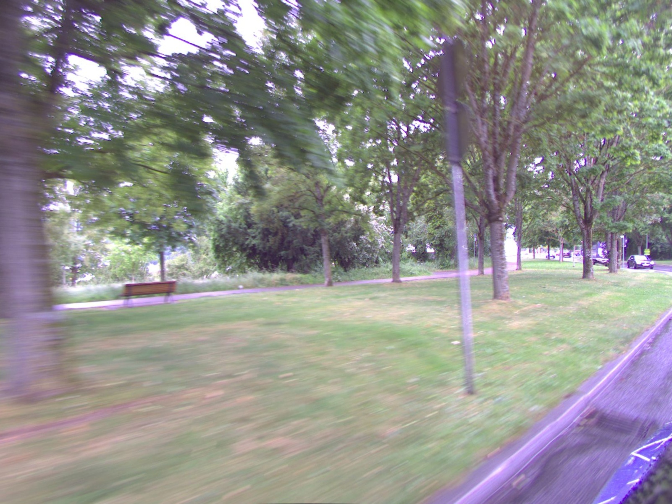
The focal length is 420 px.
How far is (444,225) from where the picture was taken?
4083 centimetres

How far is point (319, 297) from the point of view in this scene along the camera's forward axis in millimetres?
12661

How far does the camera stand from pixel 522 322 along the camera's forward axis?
8160 mm

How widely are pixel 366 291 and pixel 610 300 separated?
23.1 ft

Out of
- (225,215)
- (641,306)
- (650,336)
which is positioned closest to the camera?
(650,336)

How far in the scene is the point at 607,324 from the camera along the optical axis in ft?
27.8

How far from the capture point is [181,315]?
8625 mm

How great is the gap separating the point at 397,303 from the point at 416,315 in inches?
68.2

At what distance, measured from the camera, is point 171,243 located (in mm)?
18211

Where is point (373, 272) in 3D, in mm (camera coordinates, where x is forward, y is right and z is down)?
(27642, 2430, 1298)

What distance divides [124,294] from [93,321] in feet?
19.1

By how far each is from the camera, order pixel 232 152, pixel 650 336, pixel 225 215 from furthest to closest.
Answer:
pixel 225 215 > pixel 650 336 > pixel 232 152

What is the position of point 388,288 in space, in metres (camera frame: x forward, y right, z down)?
(15.78, 1.93, 1.31)

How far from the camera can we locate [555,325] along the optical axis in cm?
800

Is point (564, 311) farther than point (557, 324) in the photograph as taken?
Yes

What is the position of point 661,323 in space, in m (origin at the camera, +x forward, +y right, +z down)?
(9.03, 6.67, 1.40)

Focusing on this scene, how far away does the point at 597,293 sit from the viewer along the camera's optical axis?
535 inches

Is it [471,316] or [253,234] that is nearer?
[471,316]

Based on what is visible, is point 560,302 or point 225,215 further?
point 225,215

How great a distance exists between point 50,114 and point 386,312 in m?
6.66

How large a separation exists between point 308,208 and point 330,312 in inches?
392

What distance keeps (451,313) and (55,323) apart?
7.87 m

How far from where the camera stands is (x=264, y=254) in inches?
1165
